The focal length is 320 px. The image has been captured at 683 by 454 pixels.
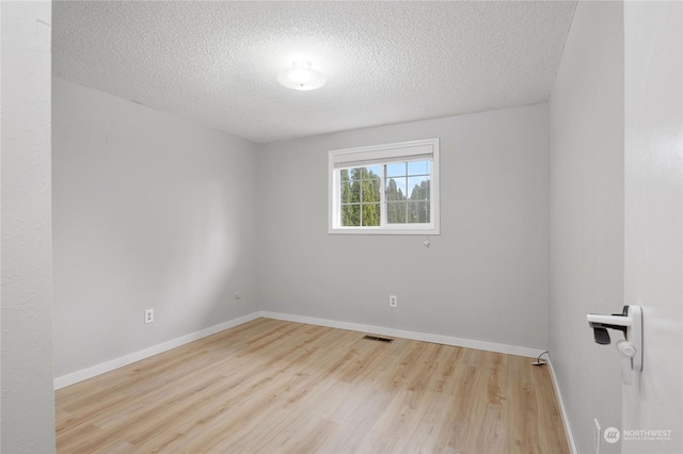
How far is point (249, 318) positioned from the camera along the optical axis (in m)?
4.22

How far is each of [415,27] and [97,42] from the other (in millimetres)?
1932

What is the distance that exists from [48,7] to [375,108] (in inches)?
105

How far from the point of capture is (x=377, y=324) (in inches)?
145

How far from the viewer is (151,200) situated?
3.09 m

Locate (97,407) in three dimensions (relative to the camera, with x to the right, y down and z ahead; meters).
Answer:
(-1.64, 1.22, 2.16)

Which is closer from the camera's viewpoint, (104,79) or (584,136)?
(584,136)

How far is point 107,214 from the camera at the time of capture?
2746 millimetres

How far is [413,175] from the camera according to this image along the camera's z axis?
11.9 ft

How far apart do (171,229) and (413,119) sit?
2.79 m

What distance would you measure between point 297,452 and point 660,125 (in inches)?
77.8

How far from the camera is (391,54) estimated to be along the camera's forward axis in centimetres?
213

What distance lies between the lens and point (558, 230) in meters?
2.25

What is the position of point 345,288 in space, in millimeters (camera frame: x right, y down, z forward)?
(45, 739, 3865)

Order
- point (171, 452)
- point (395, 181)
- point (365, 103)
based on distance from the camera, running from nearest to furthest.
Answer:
point (171, 452) < point (365, 103) < point (395, 181)

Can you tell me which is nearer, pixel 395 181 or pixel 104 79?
pixel 104 79

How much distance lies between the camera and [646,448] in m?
0.51

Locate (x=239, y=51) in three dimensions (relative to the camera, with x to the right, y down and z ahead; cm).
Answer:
(-67, -115, 210)

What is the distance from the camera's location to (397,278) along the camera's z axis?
3.57 meters

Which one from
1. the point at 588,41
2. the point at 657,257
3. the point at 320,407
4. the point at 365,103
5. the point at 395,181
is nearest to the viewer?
the point at 657,257

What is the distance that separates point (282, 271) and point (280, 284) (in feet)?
0.57

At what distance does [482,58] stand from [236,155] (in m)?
2.99
